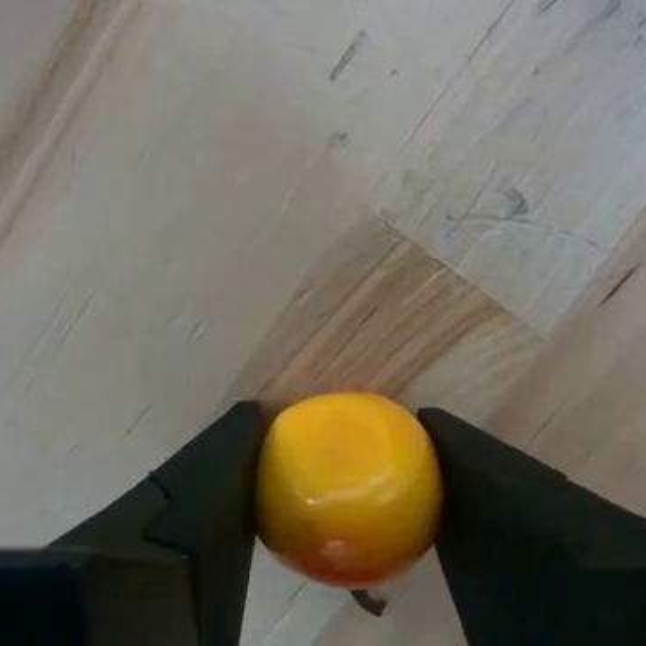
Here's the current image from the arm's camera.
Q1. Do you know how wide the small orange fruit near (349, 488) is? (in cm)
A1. 2.7cm

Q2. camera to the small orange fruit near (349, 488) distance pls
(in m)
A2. 0.078m

